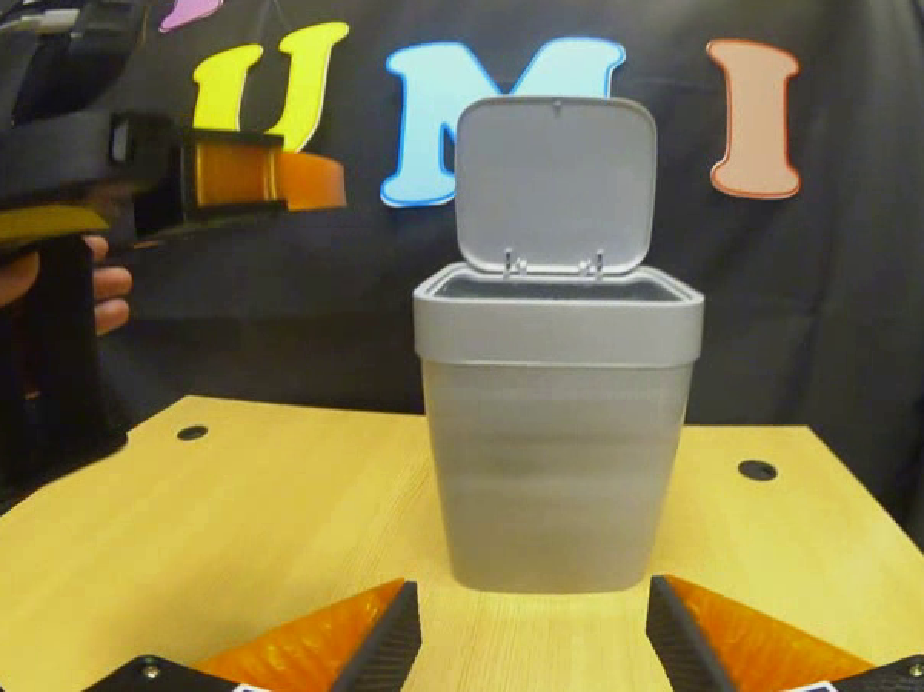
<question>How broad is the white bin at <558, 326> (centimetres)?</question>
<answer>around 17.5 centimetres</answer>
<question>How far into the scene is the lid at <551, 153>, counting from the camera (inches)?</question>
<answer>around 16.3 inches</answer>
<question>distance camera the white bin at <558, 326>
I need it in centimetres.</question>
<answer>around 27.9 centimetres</answer>
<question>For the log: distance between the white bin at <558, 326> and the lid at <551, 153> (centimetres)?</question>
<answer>around 24.6 centimetres</answer>
